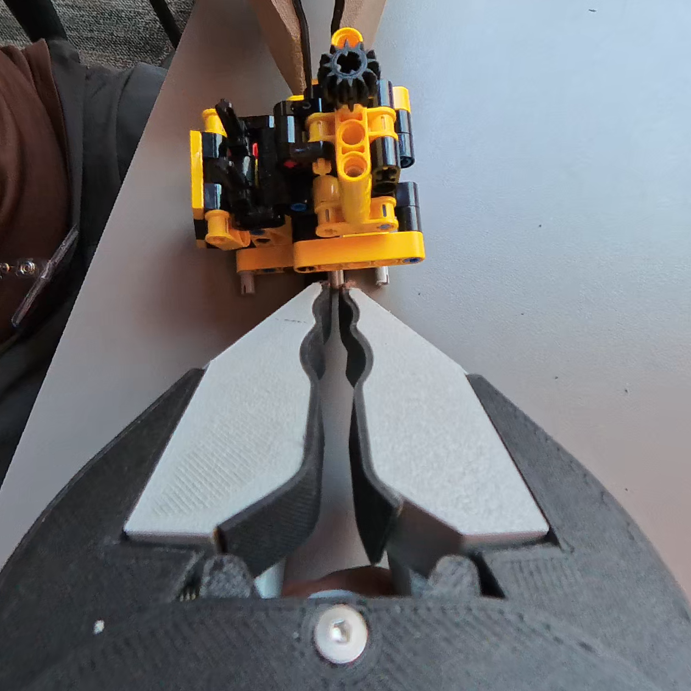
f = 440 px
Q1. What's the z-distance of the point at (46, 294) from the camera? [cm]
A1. 32.3

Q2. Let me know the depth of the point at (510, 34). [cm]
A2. 18.0

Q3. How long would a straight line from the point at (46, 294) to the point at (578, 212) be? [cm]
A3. 34.6

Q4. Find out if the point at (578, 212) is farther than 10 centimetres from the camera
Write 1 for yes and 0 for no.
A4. 1

